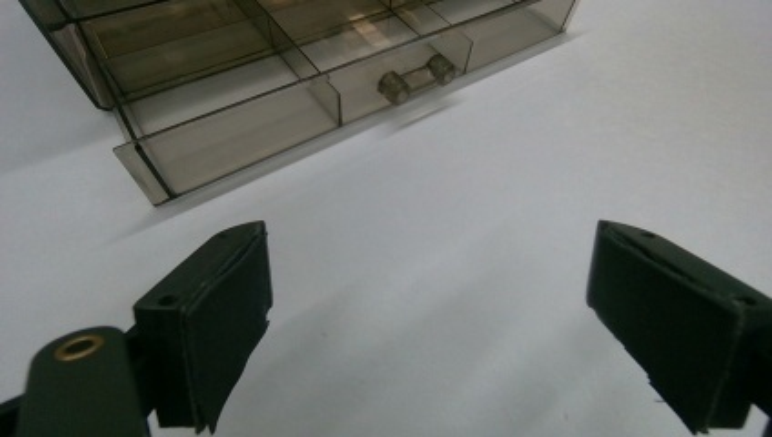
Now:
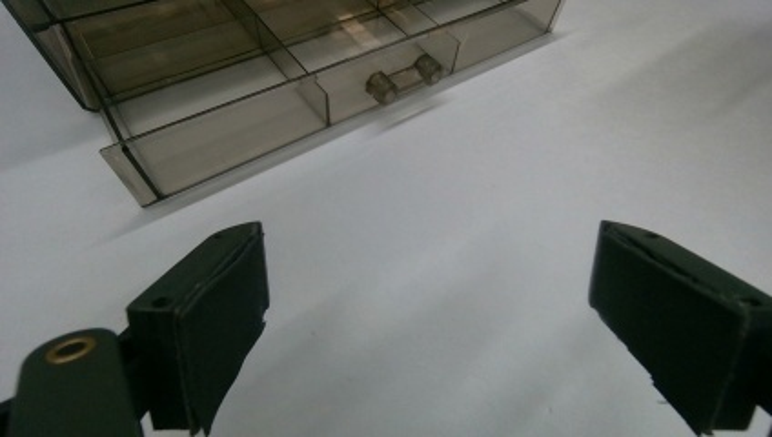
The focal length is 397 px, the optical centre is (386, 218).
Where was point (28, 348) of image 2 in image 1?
[37, 346]
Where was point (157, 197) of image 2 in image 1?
[169, 196]
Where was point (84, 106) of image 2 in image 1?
[98, 105]
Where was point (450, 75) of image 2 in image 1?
[463, 75]
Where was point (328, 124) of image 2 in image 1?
[340, 124]
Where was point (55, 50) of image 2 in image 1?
[70, 49]
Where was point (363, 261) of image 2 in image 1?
[374, 262]
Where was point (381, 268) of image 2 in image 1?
[392, 270]
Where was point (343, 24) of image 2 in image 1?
[354, 24]
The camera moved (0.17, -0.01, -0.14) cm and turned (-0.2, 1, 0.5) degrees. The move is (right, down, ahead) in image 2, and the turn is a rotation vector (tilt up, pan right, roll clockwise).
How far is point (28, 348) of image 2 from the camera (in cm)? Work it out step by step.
Same point in image 1: (37, 346)
Lens distortion: small
Without the rotation = (37, 346) rotated by (0.2, -1, -0.5) degrees = (26, 350)
Parallax in x = 26 - 28 = -2 px, too small to triangulate
Depth ~ 11.7 cm
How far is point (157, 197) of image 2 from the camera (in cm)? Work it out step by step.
Same point in image 1: (169, 196)
Lens distortion: small
Without the rotation = (169, 196) rotated by (0.2, -1, -0.5) degrees = (160, 196)
Parallax in x = 160 - 157 = 3 px, too small to triangulate
Depth ~ 14.6 cm
